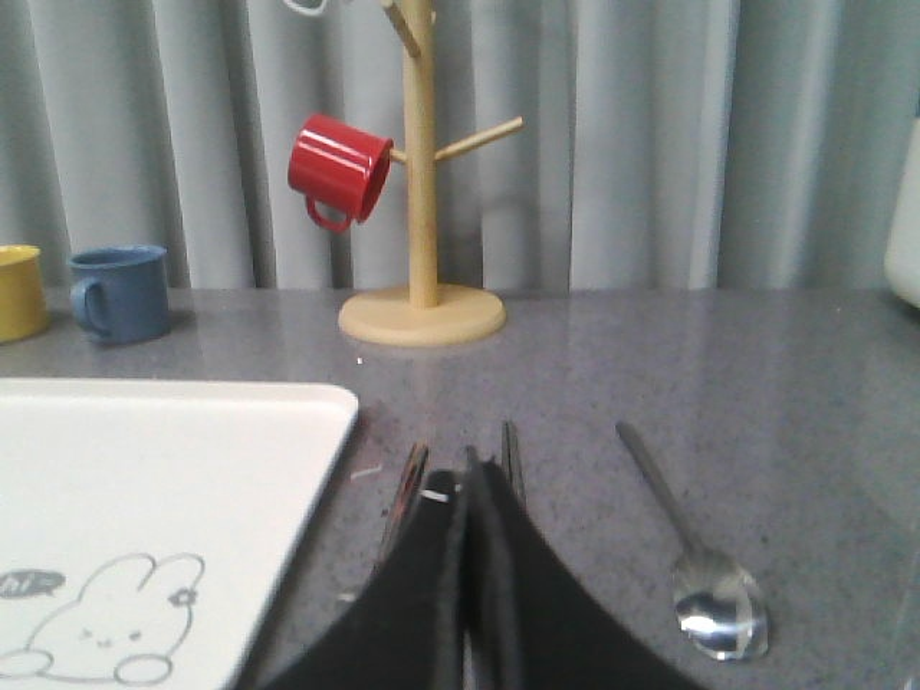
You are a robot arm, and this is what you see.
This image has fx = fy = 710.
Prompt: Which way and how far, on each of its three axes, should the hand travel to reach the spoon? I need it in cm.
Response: 10.1 to the right, 13.1 down and 12.8 forward

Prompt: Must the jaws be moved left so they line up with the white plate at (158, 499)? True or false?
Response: true

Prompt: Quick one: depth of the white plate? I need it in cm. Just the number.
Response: 36.1

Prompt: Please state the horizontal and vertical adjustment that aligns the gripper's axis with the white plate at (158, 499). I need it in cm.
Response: 15.5 to the left and 13.7 down

